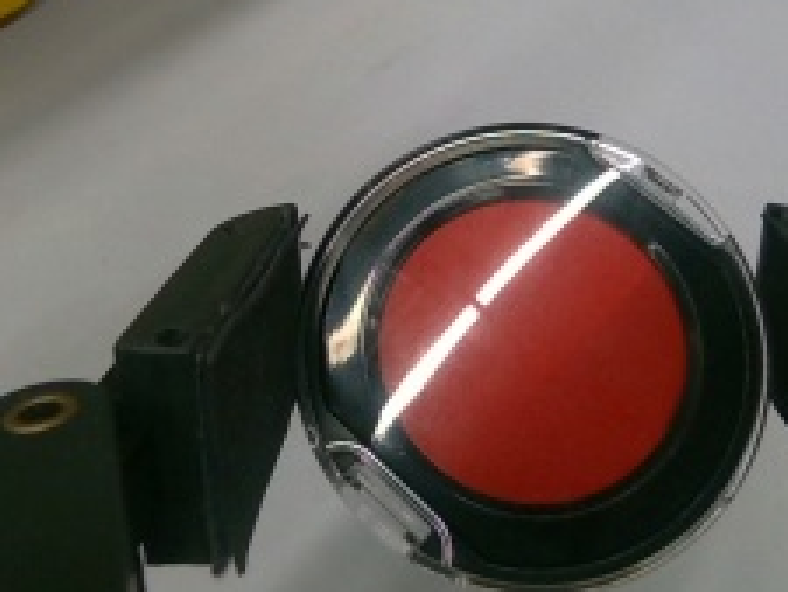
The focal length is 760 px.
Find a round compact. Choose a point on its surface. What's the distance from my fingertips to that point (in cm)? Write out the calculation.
Where the fingertips would meet: pixel (513, 264), depth ≈ 11.4 cm
Round compact: pixel (534, 397), depth ≈ 8.2 cm
Forward = object depth − fingertip depth = 8.2 − 11.4 = -3.2 cm
Right of the fingertips ≈ 0.0 cm
Down from the fingertips ≈ 1.2 cm
Total distance = √(forward² + right² + down²) = √((-3.2)² + 0.0² + 1.2²) = 3.4 cm
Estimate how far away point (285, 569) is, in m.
0.16
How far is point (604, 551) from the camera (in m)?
0.08
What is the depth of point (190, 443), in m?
0.07
